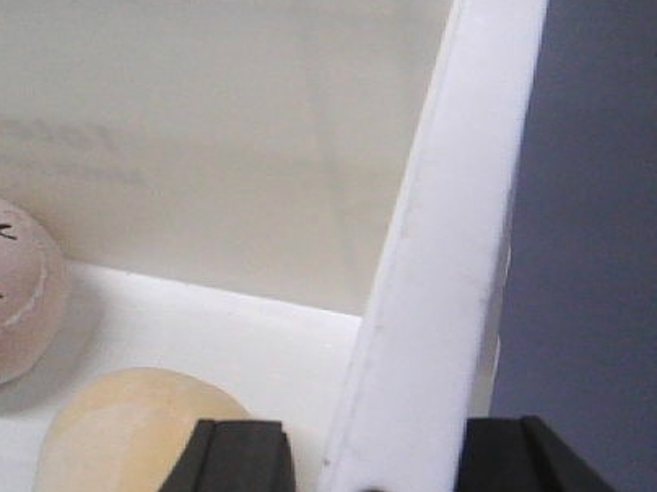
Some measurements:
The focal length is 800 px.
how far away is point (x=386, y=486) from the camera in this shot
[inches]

Point (x=386, y=486) sits about 3.4 in away.

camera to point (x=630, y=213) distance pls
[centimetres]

Looks like 103.3 cm.

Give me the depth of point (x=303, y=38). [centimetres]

I'd estimate 22.4 cm.

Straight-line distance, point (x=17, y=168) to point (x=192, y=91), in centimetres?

I get 11.0 cm.

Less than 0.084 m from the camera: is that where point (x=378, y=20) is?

no

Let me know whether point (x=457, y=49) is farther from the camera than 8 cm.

yes

